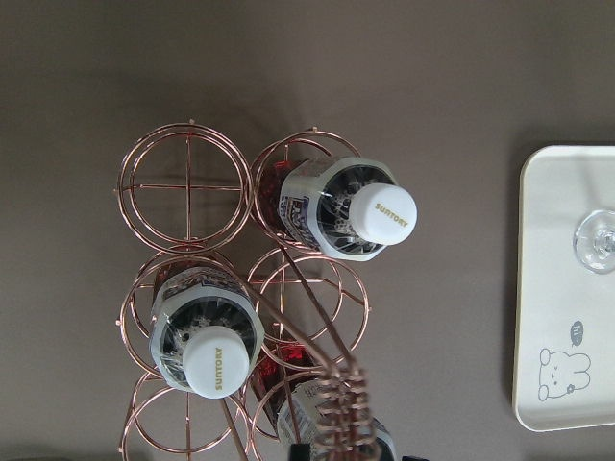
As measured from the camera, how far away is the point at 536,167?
1.532ft

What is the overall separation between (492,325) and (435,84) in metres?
0.259

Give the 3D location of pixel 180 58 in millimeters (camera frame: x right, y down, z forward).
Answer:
(-116, -160, 407)

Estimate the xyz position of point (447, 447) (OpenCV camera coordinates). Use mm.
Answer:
(151, 233, 485)

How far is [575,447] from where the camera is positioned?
20.03 inches

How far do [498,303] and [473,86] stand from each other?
228 mm

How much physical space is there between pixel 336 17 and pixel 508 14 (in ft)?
0.579

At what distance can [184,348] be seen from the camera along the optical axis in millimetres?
222

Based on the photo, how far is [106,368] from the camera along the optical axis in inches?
16.70

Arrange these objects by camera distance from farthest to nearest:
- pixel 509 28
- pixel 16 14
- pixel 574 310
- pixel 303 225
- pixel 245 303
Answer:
1. pixel 574 310
2. pixel 509 28
3. pixel 16 14
4. pixel 303 225
5. pixel 245 303

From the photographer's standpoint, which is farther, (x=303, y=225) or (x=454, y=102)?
(x=454, y=102)

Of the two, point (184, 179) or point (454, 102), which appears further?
point (454, 102)

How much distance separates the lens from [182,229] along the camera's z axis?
0.422m

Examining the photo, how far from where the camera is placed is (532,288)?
1.577ft

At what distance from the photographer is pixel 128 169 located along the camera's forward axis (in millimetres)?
410

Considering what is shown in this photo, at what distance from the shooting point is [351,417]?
16.1cm

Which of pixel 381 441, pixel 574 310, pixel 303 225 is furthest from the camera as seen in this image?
pixel 574 310

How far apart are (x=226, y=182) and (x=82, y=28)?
7.21 inches

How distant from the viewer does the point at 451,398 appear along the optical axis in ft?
1.574

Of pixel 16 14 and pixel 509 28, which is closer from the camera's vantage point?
pixel 16 14

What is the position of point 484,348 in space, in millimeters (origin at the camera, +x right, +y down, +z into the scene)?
(190, 124, 480)

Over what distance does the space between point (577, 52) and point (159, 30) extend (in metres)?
0.417

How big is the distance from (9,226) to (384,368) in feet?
1.259
